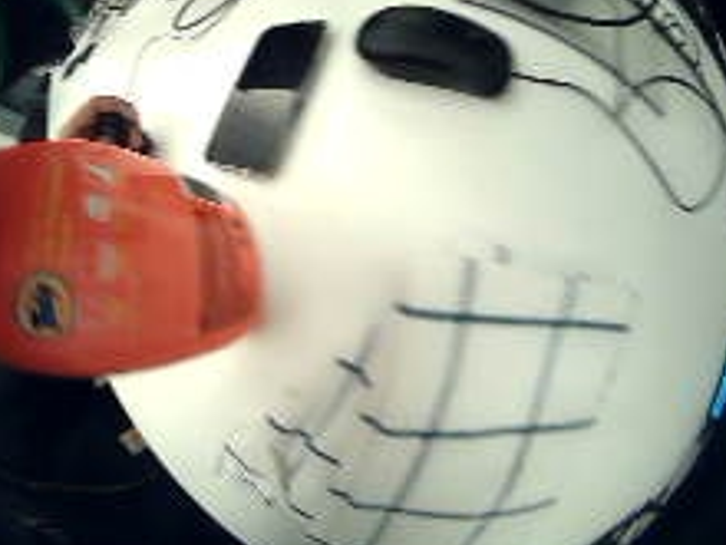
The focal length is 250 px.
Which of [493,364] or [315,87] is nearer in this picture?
[493,364]

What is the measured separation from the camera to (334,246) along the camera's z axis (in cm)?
14.7

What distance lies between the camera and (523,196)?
12.8cm

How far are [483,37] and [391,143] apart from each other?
0.10 meters

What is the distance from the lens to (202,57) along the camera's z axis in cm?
18.3

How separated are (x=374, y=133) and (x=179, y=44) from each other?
0.36m

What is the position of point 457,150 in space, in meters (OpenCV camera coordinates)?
(0.059, -0.070, 0.136)

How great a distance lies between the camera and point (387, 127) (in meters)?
0.14

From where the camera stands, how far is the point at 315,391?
0.476 ft

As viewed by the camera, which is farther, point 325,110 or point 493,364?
point 325,110

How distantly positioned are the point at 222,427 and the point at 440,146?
0.25m

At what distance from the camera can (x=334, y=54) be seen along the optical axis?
0.15m

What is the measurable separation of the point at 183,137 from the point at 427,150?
22.5cm

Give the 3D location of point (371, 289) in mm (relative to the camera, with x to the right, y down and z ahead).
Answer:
(5, 9, 141)

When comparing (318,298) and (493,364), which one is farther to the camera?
(318,298)

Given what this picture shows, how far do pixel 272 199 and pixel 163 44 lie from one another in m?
0.41

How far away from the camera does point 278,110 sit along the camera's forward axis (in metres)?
0.15

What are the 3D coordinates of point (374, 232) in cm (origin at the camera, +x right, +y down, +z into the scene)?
(0.7, -2.2, 14.3)

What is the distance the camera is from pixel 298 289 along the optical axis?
0.15m

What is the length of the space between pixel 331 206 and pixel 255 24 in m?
0.25

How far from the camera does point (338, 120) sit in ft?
0.49
